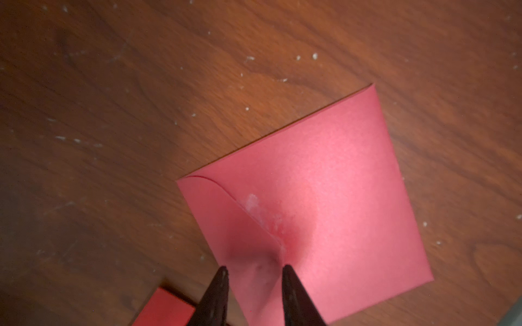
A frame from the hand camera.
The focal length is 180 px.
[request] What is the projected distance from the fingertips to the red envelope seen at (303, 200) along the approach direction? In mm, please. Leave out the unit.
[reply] 18
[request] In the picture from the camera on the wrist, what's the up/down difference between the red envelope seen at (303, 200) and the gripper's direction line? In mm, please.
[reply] up: 29
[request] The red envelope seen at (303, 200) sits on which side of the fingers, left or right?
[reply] right
